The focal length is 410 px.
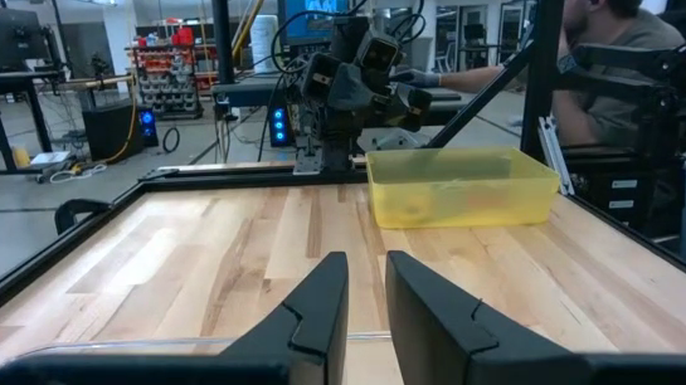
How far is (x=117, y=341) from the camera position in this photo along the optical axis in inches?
14.26

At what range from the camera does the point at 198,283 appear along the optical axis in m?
0.451

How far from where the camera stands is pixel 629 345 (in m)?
0.338

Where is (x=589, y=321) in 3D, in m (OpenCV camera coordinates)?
(0.221, 0.116, 0.369)

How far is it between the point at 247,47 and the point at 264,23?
12.1 centimetres

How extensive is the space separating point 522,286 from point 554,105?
1.701 ft

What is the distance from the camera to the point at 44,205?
3227mm

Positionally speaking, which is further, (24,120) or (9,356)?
(24,120)

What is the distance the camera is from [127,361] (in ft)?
0.112

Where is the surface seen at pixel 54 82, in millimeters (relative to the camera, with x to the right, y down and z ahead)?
(-2876, -1100, 3954)

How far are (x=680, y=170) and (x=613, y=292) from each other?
20.91 inches

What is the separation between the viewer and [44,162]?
4.002m

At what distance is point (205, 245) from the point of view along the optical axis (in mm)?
540

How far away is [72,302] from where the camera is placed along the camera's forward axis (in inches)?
16.66

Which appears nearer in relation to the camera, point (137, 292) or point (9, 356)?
point (9, 356)

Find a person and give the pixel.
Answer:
[609,72]

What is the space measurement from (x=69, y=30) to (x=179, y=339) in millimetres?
5395

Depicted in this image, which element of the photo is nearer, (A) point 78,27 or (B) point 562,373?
(B) point 562,373
